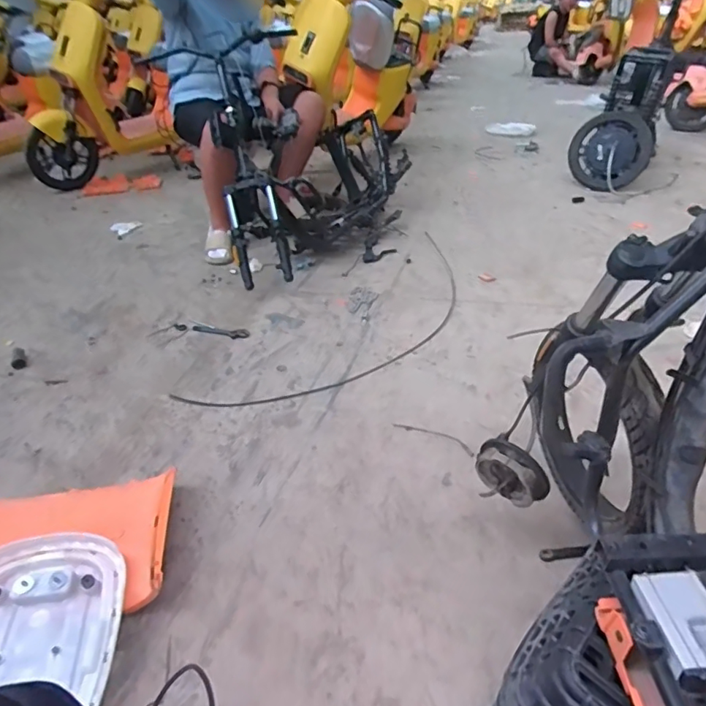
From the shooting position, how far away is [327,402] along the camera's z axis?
4.153 ft

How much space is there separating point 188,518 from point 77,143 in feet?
6.851

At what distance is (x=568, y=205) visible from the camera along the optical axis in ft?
7.729

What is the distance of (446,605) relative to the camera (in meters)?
0.845

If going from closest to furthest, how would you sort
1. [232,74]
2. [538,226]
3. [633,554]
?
[633,554], [232,74], [538,226]

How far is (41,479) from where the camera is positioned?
108.1 cm

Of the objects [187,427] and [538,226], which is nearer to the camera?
[187,427]

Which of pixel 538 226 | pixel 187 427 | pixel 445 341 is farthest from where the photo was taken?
pixel 538 226

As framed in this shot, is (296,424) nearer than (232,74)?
Yes

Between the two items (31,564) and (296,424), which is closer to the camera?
(31,564)

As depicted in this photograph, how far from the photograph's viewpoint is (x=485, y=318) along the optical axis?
1.577m

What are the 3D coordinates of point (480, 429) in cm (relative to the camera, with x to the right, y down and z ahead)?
(29.7, 17.8, 118.9)

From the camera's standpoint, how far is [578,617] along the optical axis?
0.611 metres

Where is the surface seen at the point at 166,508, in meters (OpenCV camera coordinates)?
(-0.339, 0.282, 0.926)

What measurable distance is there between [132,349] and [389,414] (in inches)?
29.22

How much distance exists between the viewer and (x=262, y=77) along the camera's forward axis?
200.1 cm

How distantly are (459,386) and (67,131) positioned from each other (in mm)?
2121

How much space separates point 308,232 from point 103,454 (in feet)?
3.656

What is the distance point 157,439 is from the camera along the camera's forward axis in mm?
1145

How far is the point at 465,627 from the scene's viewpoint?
0.810m

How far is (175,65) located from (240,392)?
1355 millimetres

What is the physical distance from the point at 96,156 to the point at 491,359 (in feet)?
7.262

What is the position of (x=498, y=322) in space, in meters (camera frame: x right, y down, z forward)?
(0.440, -0.092, 1.547)
